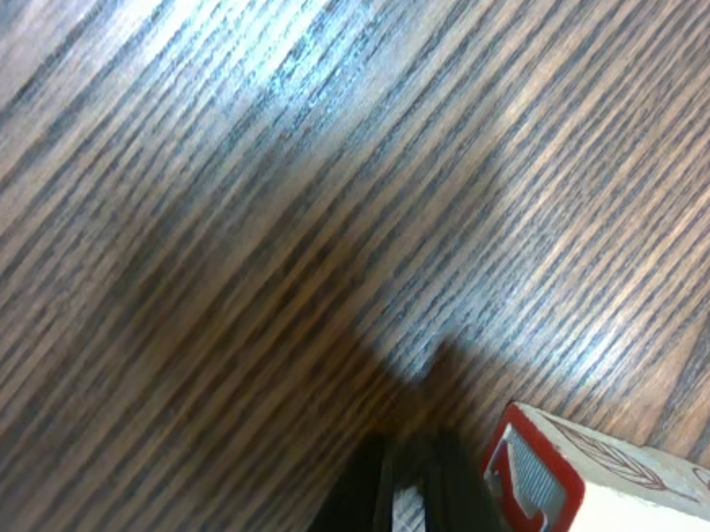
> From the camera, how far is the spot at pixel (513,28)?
approx. 3.4 inches
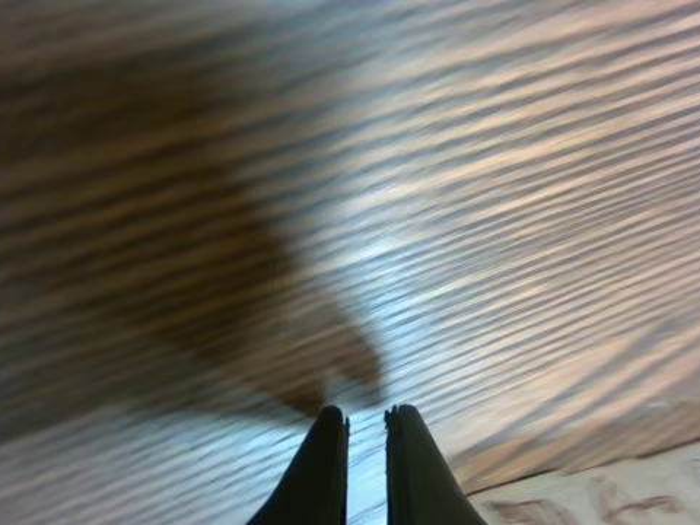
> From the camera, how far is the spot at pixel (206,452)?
approx. 3.8 inches
